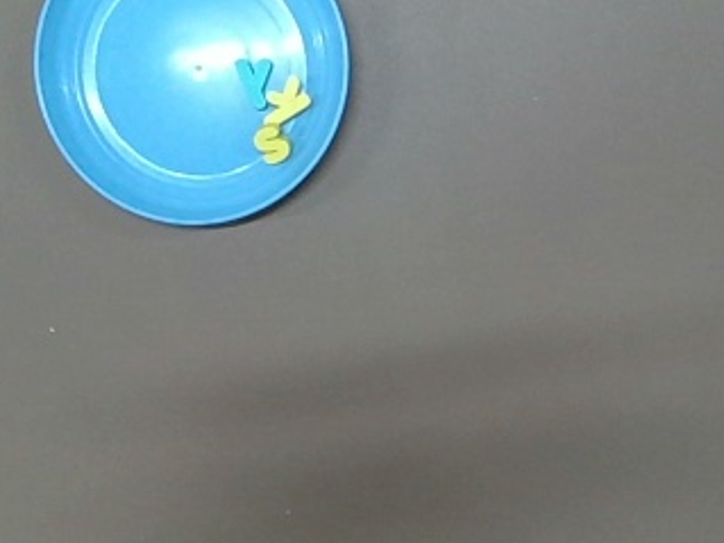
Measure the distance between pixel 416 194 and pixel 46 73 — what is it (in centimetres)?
24.8

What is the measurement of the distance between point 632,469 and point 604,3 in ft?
1.009

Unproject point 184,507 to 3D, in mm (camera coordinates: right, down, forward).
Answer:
(-122, 163, 613)

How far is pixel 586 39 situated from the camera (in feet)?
1.825

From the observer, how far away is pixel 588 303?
580 millimetres

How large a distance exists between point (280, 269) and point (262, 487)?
0.497 ft

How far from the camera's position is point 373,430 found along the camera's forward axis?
1.963ft

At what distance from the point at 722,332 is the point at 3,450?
1.624ft

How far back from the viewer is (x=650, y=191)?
1.863ft

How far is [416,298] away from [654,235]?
0.161 m

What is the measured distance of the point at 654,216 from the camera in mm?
570

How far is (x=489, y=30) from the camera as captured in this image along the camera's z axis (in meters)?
0.559

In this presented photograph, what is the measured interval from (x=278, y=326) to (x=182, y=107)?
0.156 meters

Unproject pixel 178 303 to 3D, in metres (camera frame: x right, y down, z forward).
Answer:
(-0.123, 0.021, 0.593)

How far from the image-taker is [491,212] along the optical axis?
1.885 ft

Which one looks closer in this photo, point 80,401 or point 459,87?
point 459,87

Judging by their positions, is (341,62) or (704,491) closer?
(341,62)

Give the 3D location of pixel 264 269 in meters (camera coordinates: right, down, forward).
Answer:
(-0.065, -0.002, 0.587)

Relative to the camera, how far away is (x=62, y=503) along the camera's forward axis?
616mm

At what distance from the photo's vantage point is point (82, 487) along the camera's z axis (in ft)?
2.014
